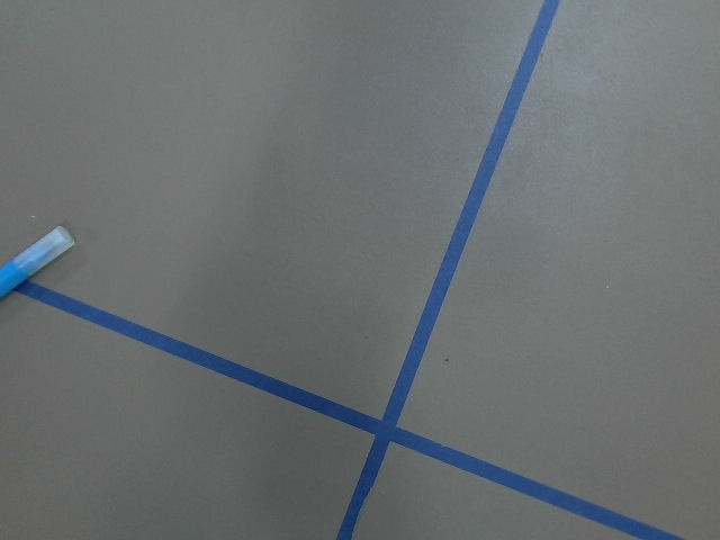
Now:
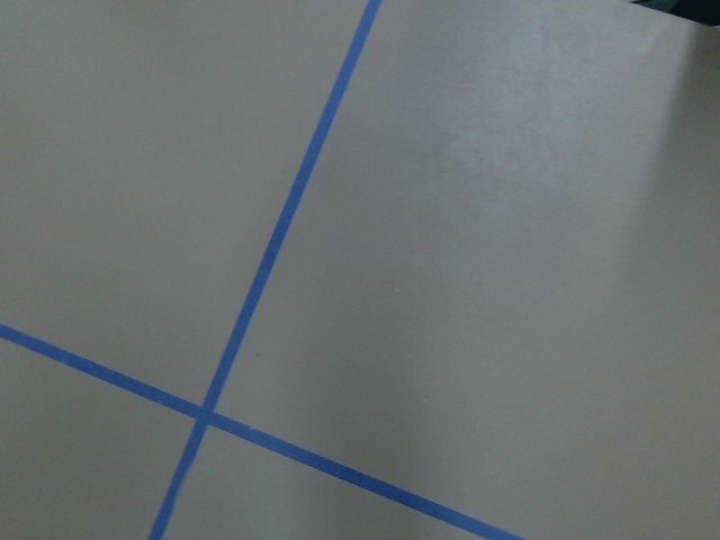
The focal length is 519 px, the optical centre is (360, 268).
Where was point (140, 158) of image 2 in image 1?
[297, 133]
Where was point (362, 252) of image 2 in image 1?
[563, 243]
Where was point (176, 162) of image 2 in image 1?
[341, 139]
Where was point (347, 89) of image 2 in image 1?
[539, 58]
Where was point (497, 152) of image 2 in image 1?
[712, 132]
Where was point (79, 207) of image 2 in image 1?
[226, 190]
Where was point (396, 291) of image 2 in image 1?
[603, 288]
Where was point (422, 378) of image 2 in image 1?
[635, 385]
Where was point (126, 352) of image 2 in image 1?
[289, 359]
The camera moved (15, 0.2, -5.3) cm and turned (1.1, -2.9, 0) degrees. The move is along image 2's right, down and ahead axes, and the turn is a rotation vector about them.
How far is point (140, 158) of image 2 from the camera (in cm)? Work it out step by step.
Same point in image 1: (297, 133)
Lens distortion: small
Corrected for the turn = (297, 133) rotated by (-1.1, 2.9, 0) degrees = (324, 144)
Disparity in x = 324 - 140 = 184 px
Pixels from centre = 324 - 360 = -36 px
Depth = (focal length · move right - pixels from centre · move ahead) / disparity = (519 · 15 - (-36) · (-5.3)) / 184 = (7785 - 190.8) / 184 = 7594.2 / 184 = 41.3 cm
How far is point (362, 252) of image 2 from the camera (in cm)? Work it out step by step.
Same point in image 1: (563, 243)
Lens distortion: small
Corrected for the turn = (563, 243) rotated by (-1.1, 2.9, 0) degrees = (594, 253)
Disparity in x = 594 - 362 = 232 px
Pixels from centre = 594 - 360 = 234 px
Depth = (focal length · move right - pixels from centre · move ahead) / disparity = (519 · 15 - 234 · (-5.3)) / 232 = (7785 - (-1240.2)) / 232 = 9025.2 / 232 = 38.9 cm
